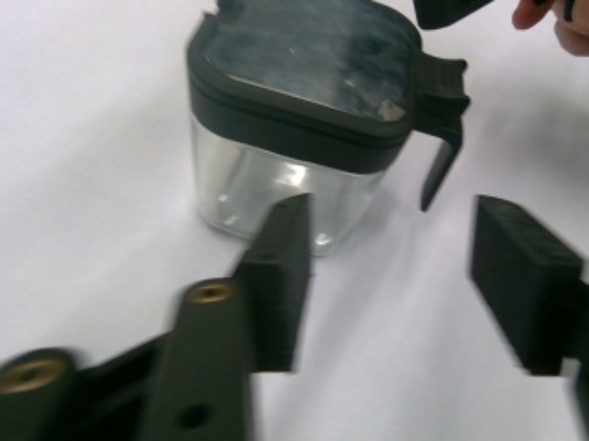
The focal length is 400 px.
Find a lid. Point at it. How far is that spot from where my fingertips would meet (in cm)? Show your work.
Where the fingertips would meet: at (389, 227), depth: about 11.2 cm
Lid: at (308, 87), depth: about 12.4 cm
Ahead = object depth - fingertip depth = 12.4 - 11.2 = 1.2 cm
Right of the fingertips: about -2.4 cm
Down from the fingertips: about -4.3 cm
Straight-line distance = sqrt(ahead^2 + right^2 + down^2) = sqrt(1.2^2 + (-2.4)^2 + (-4.3)^2) = 5.1 cm
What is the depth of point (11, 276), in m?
0.148
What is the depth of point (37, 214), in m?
0.163
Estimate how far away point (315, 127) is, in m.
0.120
